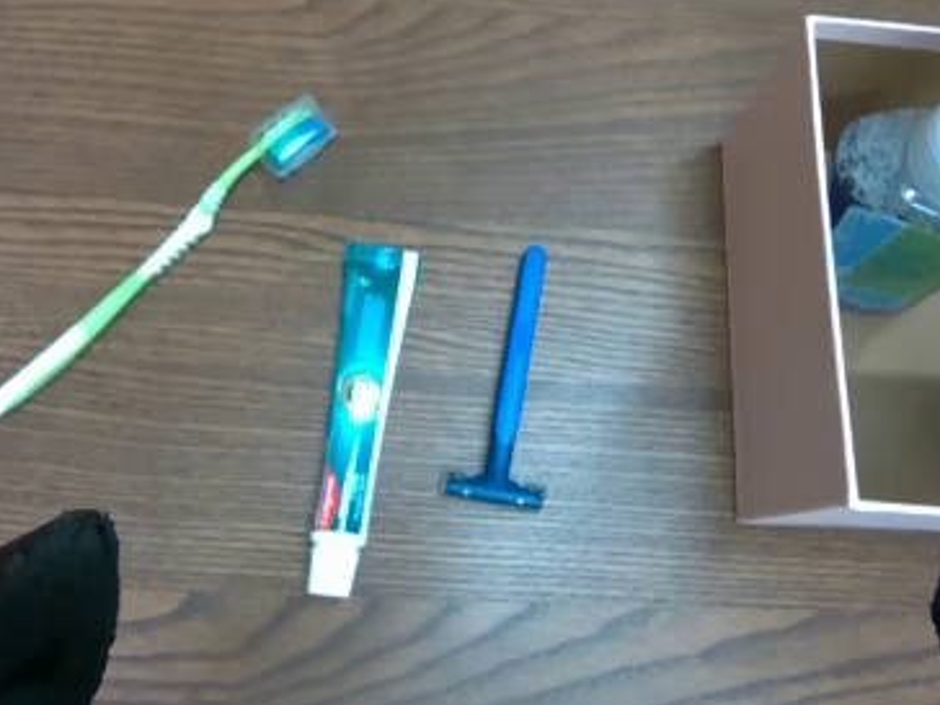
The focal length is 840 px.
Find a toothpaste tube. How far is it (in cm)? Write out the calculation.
Location: (383, 267)
Opposite edges: (341, 598), (384, 247)
Size in the image = sqrt((384 - 341)**2 + (598 - 247)**2) = 354 px
True size ~ 14.6 cm
Distance = focal length * true size / size in the image = 840 * 14.6 / 354 = 34.6 cm
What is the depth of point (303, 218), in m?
0.38
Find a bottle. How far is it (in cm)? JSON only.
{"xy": [938, 169], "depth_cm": 29.2}
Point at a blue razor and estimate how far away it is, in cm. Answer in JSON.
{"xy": [491, 486], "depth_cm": 34.1}
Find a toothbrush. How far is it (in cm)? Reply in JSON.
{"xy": [298, 130], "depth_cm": 38.3}
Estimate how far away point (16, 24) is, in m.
0.40
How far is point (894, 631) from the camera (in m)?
0.35
